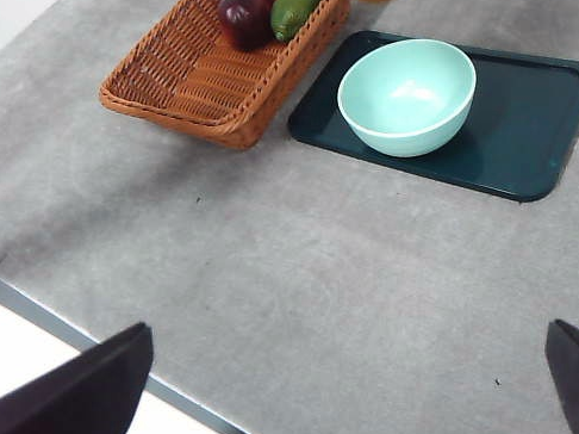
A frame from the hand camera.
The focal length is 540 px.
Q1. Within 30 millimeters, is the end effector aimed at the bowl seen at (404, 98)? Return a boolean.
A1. False

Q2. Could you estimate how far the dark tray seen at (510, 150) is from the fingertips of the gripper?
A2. 38.1 centimeters.

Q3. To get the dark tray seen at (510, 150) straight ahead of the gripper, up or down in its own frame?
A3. Down.

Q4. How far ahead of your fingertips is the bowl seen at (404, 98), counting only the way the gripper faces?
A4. 41.9 centimeters.

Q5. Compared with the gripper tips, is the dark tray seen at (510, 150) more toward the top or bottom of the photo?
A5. Top.

